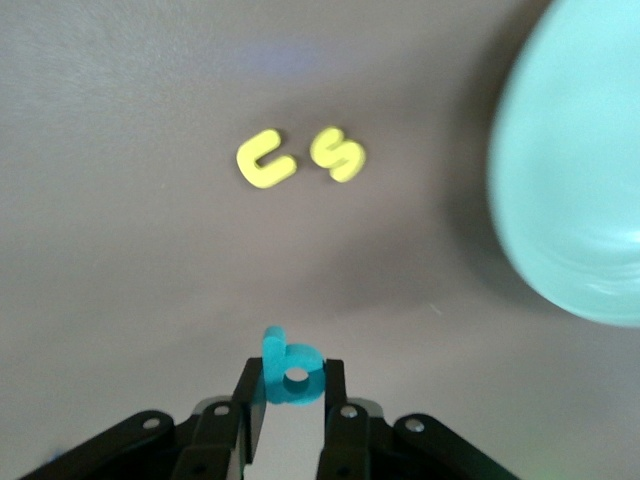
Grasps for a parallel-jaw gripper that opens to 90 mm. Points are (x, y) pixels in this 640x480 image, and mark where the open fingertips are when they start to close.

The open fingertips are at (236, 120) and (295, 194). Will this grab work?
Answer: Yes

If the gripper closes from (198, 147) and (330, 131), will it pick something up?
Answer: No

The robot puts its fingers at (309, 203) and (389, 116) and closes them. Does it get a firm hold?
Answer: Yes

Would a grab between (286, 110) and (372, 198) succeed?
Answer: Yes

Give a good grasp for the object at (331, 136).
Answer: [[315, 196], [359, 106]]

